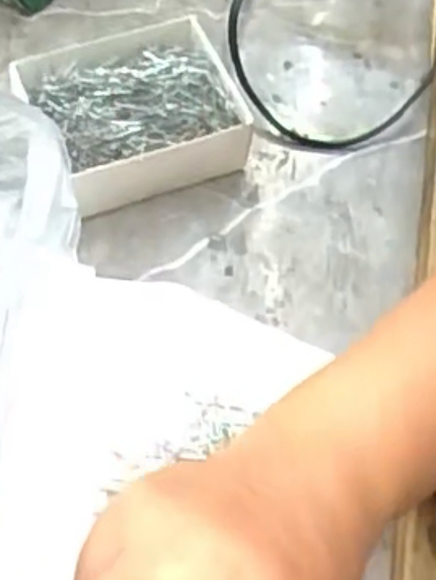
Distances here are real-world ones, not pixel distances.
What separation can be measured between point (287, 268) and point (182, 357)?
74 millimetres

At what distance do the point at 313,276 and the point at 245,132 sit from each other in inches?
3.03

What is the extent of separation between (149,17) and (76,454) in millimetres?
264

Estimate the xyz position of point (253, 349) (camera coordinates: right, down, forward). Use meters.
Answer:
(0.016, 0.026, 0.422)

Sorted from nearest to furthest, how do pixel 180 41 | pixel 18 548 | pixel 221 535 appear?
pixel 221 535, pixel 18 548, pixel 180 41

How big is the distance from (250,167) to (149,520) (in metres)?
0.251

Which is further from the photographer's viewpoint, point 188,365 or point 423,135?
point 423,135

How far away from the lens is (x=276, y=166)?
483 mm

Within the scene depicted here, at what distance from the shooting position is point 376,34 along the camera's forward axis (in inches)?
21.20

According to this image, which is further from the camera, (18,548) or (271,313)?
(271,313)

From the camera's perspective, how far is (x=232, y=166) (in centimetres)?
46.6

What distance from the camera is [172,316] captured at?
0.423 meters

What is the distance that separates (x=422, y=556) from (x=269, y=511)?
0.118 metres

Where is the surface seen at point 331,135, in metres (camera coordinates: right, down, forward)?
(0.060, -0.083, 0.492)

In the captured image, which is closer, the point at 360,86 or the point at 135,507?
the point at 135,507

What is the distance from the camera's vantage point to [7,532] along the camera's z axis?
36.8 centimetres

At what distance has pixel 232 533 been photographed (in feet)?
0.859

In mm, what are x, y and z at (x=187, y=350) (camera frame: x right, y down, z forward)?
(-14, 27, 416)

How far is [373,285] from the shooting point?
45.1 cm

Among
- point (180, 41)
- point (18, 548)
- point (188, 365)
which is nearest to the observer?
point (18, 548)

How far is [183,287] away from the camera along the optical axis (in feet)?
1.435

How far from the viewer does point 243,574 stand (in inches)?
9.89
